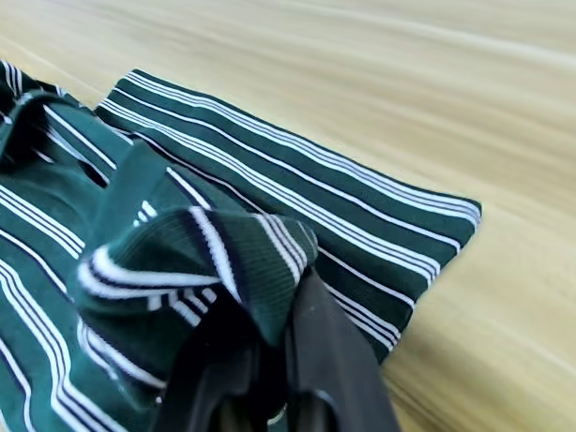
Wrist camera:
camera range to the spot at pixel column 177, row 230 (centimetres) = 6.2
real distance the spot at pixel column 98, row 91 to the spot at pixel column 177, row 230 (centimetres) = 30.8
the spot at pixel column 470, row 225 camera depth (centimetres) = 14.8
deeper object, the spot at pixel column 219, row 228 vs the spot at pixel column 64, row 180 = spot at pixel column 64, row 180
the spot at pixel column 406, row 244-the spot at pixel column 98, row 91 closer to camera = spot at pixel column 406, row 244
